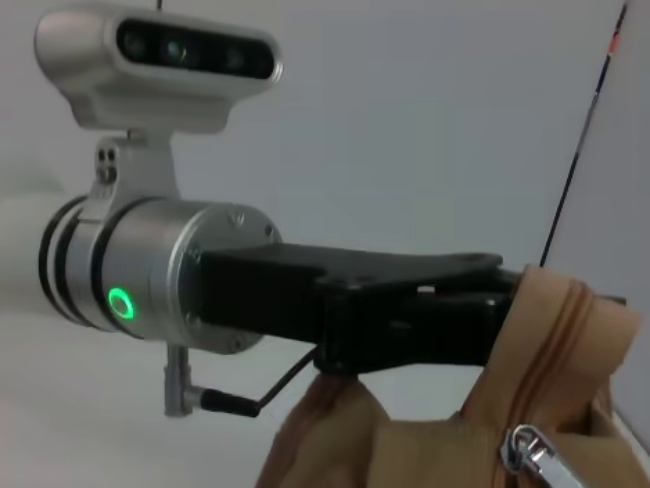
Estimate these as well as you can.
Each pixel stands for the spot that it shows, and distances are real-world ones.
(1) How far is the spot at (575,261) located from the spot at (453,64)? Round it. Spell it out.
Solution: Twenty-two centimetres
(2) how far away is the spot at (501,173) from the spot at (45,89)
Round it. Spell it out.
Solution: Forty-two centimetres
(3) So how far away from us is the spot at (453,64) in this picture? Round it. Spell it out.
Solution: Seventy-six centimetres
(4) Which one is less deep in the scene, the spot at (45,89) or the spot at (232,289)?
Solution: The spot at (232,289)
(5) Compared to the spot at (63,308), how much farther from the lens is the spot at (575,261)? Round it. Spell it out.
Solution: Forty-seven centimetres
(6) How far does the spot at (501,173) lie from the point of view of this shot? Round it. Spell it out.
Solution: Eighty-one centimetres
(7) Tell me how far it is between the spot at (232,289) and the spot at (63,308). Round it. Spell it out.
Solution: Nine centimetres
